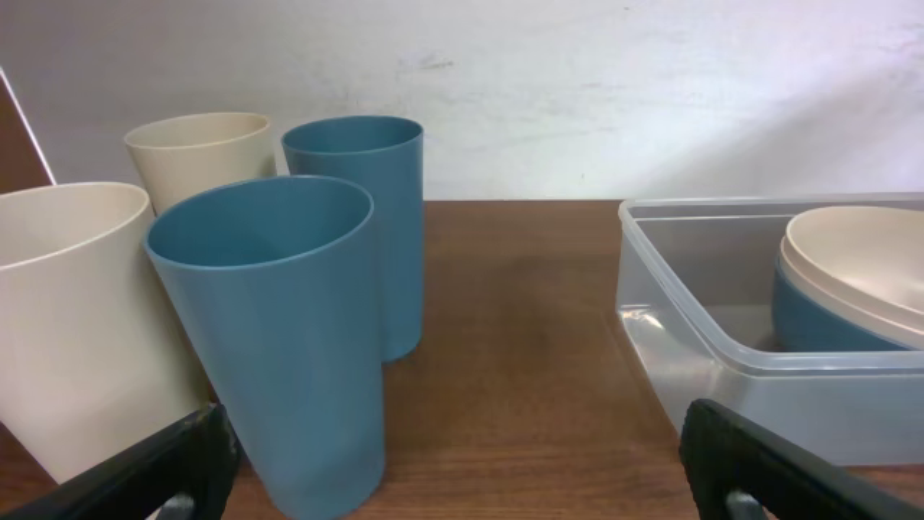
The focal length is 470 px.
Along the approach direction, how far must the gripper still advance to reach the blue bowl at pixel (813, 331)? 0.183 metres.
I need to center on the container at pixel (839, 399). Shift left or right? Right.
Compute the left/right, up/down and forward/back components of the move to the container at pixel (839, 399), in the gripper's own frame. Right: 0.189 metres, down: 0.092 metres, forward: 0.108 metres.
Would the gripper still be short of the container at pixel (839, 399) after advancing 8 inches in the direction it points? No.
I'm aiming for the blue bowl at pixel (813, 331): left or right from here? Right.
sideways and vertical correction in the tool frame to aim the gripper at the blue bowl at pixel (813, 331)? Right: 0.230 metres, down: 0.103 metres.
